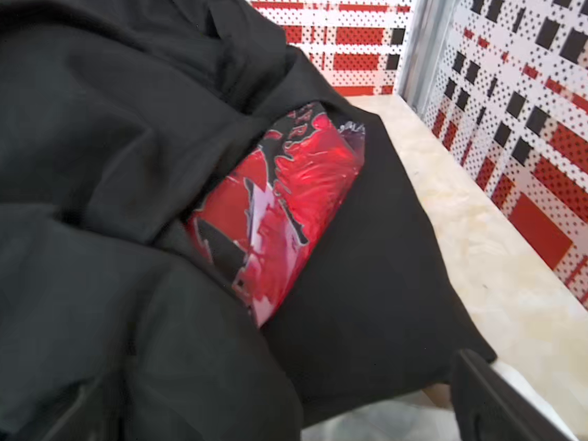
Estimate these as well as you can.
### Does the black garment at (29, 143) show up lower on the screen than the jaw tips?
No

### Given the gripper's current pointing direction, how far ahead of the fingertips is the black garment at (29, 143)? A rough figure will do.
About 0.02 m

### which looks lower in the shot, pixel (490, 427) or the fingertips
Pixel (490, 427)

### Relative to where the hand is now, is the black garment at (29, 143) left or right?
Left

